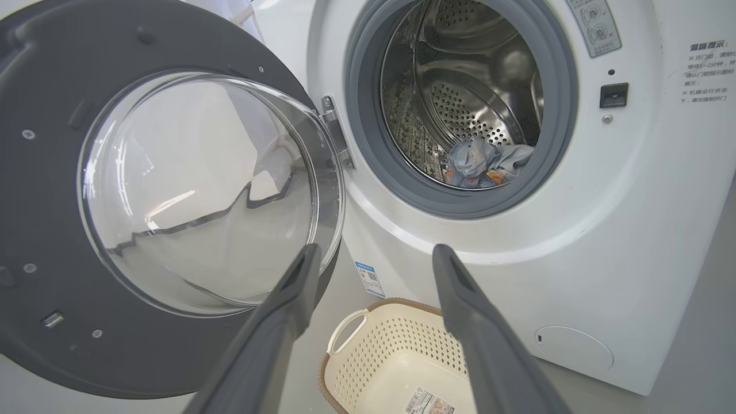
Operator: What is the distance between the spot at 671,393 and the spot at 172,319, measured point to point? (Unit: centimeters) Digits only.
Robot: 64.9
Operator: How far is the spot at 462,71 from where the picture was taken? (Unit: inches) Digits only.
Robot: 22.8
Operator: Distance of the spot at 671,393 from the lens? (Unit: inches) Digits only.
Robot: 14.5
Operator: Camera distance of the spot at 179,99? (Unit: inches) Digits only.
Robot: 11.2
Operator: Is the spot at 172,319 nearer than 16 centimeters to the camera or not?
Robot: no
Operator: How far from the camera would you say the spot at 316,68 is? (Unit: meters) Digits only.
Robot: 0.449
